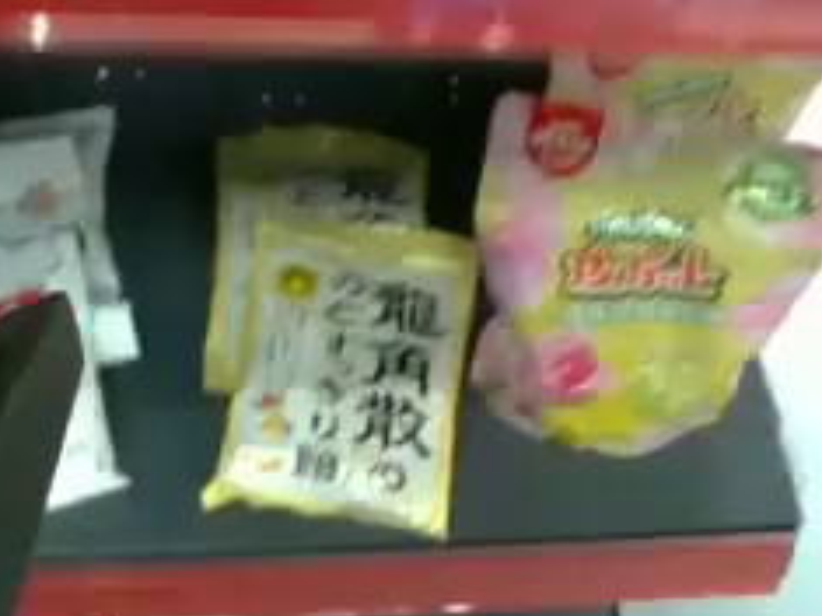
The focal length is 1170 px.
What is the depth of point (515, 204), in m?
0.565
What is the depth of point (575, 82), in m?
0.569
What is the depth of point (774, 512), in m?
0.678
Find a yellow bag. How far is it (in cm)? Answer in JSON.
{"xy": [365, 288], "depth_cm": 69.0}
